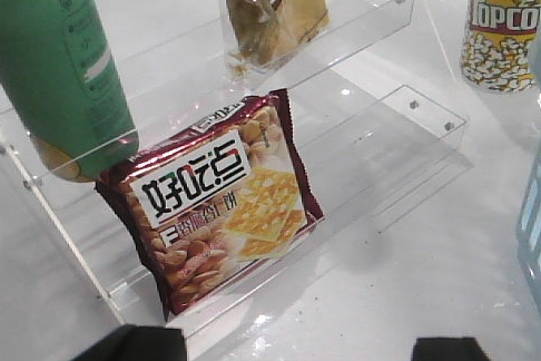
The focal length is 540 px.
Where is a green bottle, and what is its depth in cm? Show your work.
Position in the image: (46, 47)
Edge pixels: (10, 99), (109, 50)
Span in the image = sqrt((109 - 10)^2 + (99 - 50)^2) = 110 px
Actual span: about 6.3 cm
Distance from the camera = focal length * actual span / span in the image = 540 * 6.3 / 110 = 30.9 cm
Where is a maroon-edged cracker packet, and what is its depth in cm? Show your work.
Position in the image: (212, 203)
Edge pixels: (136, 244), (299, 157)
Span in the image = sqrt((299 - 136)^2 + (244 - 157)^2) = 185 px
Actual span: about 13.6 cm
Distance from the camera = focal length * actual span / span in the image = 540 * 13.6 / 185 = 39.7 cm
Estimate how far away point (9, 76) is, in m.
0.306
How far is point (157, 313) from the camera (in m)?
0.415
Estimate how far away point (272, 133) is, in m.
0.382
